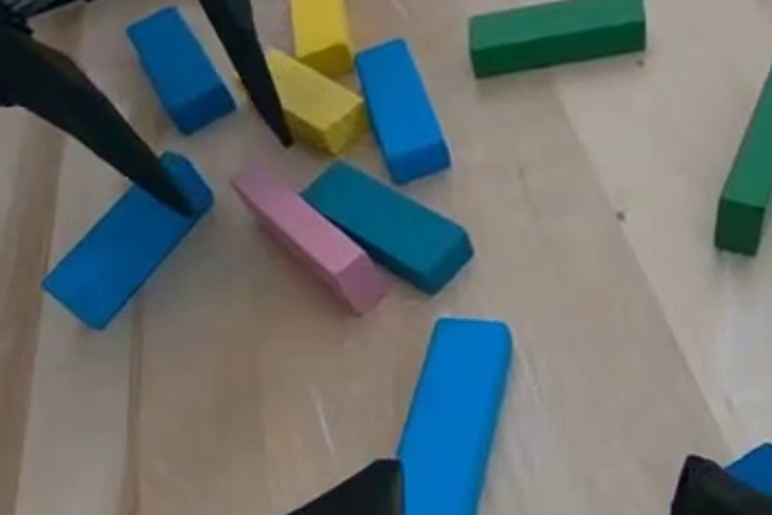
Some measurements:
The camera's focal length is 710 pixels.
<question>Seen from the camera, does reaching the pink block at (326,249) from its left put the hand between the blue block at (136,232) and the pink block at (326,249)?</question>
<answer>yes</answer>
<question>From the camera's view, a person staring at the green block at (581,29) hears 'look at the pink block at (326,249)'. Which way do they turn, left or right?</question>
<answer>left</answer>
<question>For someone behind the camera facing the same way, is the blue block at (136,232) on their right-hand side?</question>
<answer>no</answer>
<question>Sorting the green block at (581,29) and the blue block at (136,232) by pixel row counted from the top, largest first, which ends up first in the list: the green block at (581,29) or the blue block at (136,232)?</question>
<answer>the blue block</answer>
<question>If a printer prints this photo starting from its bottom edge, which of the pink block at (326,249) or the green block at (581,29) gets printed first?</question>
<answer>the pink block</answer>
